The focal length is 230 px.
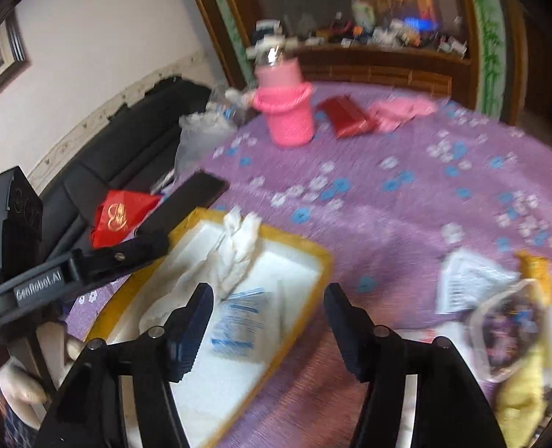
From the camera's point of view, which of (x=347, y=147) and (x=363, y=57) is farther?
(x=363, y=57)

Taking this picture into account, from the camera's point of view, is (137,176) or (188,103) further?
(188,103)

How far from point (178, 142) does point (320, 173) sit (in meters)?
1.03

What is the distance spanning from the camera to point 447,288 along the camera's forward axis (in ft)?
0.49

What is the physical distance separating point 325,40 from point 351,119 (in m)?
0.92

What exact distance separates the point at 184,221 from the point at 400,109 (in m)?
0.41

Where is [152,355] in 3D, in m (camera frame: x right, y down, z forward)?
(-0.042, 0.045, 0.059)

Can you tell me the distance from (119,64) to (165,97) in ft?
1.42

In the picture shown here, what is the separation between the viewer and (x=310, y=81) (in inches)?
39.62

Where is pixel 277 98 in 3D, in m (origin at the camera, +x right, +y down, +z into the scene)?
(0.003, -0.189, 0.301)

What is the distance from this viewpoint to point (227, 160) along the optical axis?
37.4cm

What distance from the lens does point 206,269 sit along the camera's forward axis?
0.655 feet

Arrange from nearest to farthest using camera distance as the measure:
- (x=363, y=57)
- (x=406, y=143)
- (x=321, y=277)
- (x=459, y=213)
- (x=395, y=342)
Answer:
(x=395, y=342)
(x=321, y=277)
(x=459, y=213)
(x=406, y=143)
(x=363, y=57)

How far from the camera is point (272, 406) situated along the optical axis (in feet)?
0.43

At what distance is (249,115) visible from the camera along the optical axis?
3.415 ft

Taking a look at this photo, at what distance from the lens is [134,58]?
2.930 ft

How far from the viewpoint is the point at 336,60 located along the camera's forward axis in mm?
845

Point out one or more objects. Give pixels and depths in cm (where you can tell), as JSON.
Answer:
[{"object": "paper packet", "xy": [467, 278]}, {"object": "blue-and-white printed packet", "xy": [237, 322], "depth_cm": 16.0}, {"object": "crumpled white cloth", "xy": [237, 249], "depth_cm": 20.7}]
